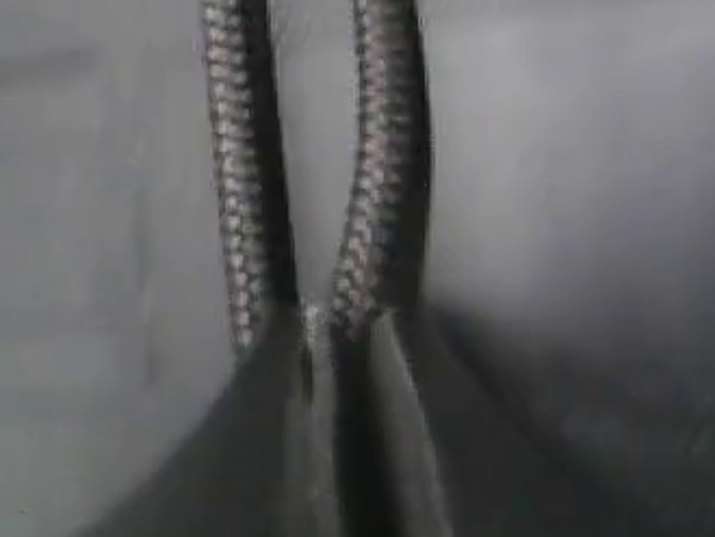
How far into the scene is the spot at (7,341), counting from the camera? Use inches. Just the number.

5.8

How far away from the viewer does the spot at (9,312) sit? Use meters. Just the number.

0.148

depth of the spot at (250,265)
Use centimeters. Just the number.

13.1

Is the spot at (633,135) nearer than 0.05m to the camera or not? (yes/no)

No

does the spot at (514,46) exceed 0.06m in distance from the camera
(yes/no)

Yes

